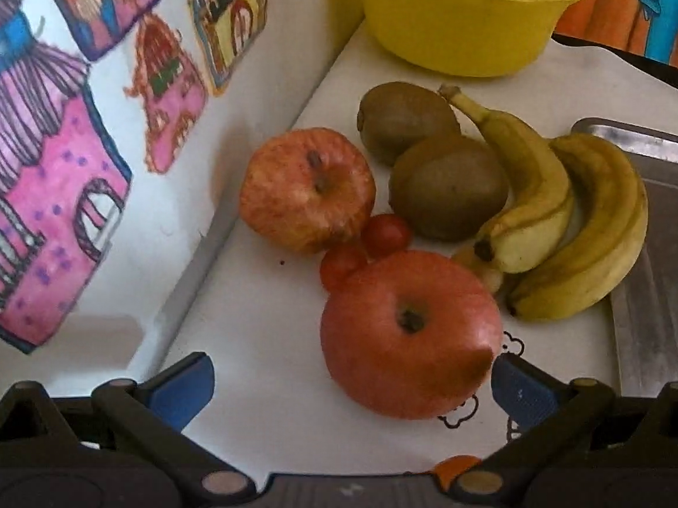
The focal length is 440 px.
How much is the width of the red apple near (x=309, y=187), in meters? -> 0.063
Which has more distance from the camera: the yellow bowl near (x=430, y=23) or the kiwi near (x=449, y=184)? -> yellow bowl
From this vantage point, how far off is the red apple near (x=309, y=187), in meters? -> 0.193
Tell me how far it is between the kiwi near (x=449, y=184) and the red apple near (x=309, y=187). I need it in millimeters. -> 72
